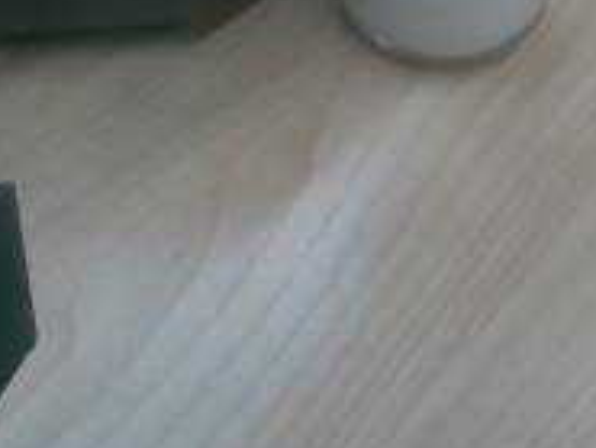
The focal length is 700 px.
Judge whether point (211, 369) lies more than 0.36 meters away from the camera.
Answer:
no
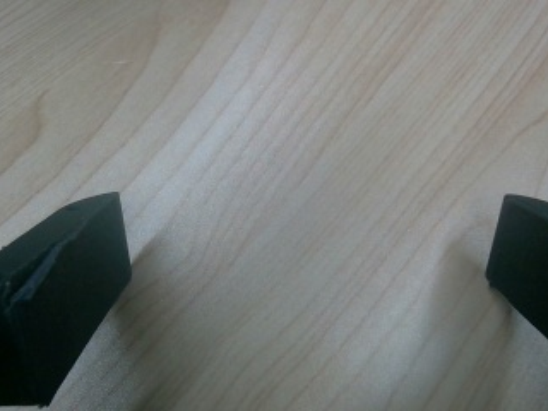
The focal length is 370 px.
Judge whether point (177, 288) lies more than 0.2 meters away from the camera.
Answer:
no
